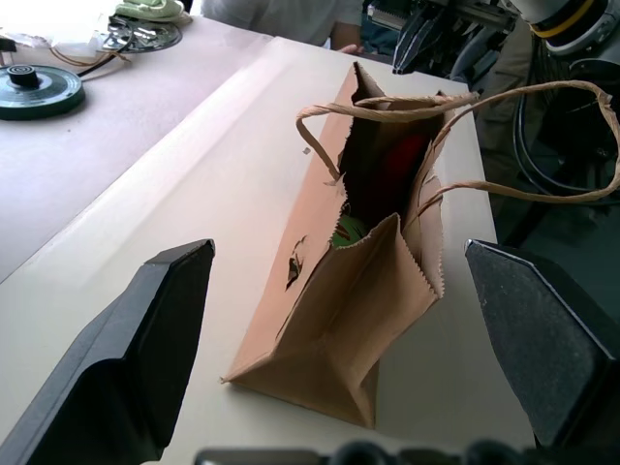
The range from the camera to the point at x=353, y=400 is 241 mm.
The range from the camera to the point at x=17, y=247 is 295 mm.
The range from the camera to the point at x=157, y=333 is 67 mm.
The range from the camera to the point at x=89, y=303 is 270 mm.
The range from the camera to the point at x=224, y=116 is 470 mm.
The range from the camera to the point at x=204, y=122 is 454 mm.
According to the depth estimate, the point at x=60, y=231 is 312 mm from the camera.
